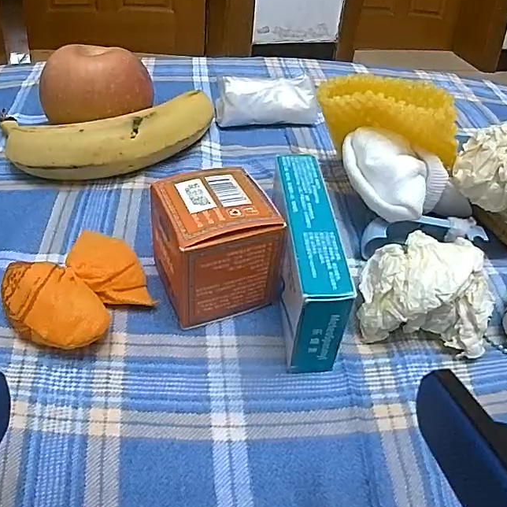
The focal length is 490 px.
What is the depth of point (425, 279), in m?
0.184
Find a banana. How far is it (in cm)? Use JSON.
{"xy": [115, 146], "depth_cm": 26.8}
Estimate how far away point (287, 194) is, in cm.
20.2
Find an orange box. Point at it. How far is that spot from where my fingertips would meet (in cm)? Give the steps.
Where the fingertips would meet: pixel (216, 357), depth ≈ 13.1 cm
Orange box: pixel (216, 227), depth ≈ 18.2 cm
Forward = object depth − fingertip depth = 18.2 − 13.1 = 5.1 cm
Right of the fingertips ≈ 0.0 cm
Down from the fingertips ≈ -3.6 cm
Distance = √(forward² + right² + down²) = √(5.1² + 0.0² + (-3.6)²) = 6.2 cm
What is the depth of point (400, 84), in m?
0.232
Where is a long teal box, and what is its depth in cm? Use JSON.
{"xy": [316, 299], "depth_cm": 16.2}
